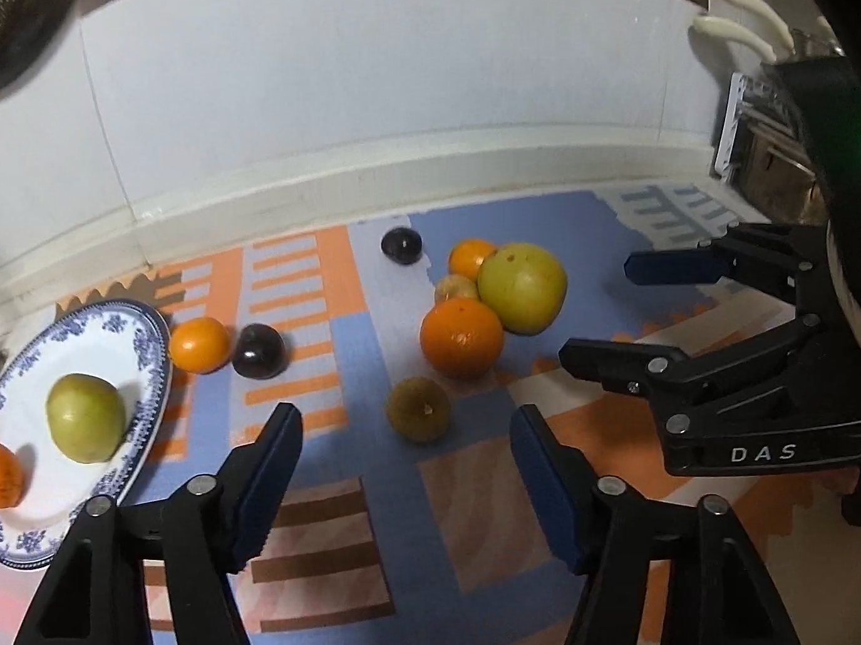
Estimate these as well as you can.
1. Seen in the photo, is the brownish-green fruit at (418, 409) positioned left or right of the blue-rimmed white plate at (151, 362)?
right
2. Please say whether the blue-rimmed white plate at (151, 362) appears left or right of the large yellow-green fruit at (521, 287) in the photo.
left
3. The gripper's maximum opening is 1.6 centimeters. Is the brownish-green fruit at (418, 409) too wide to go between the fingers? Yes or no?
yes
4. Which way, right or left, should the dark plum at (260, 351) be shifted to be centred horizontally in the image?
right
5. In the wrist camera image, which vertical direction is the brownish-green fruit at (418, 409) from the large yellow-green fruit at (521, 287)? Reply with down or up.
down
